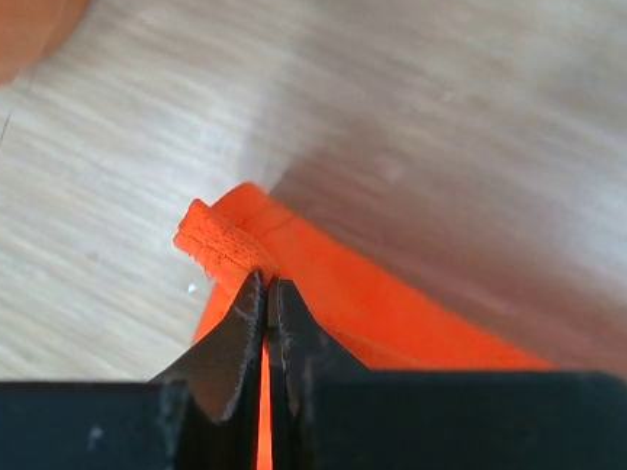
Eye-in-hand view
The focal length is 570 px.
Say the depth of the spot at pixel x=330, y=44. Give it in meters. 0.196 meters from the camera.
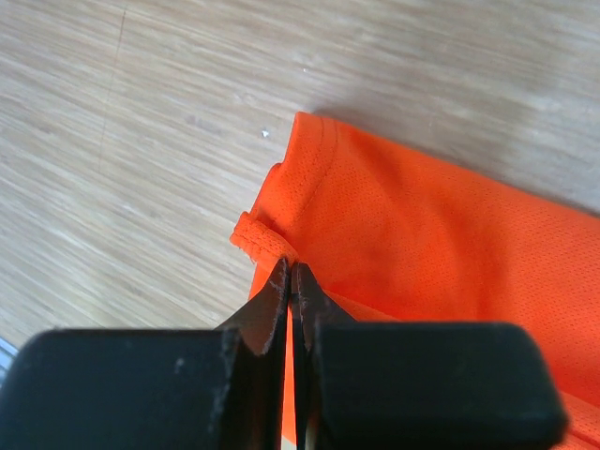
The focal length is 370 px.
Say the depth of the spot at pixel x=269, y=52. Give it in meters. 0.177 meters from the camera.
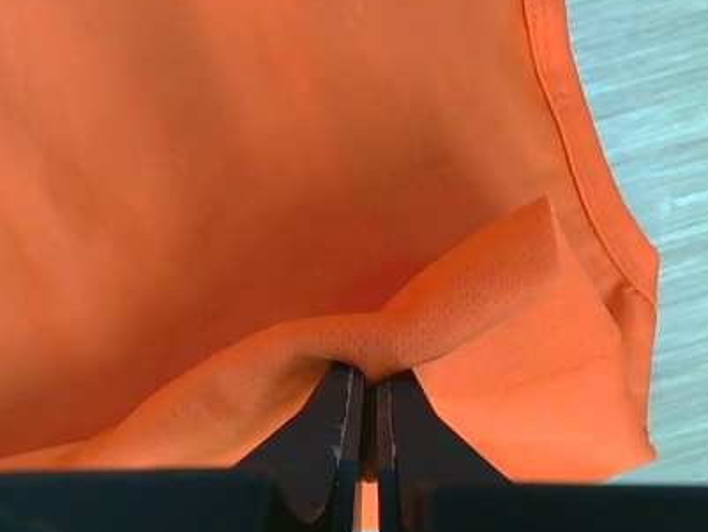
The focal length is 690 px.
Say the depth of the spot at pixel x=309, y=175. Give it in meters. 0.209 meters from the camera.
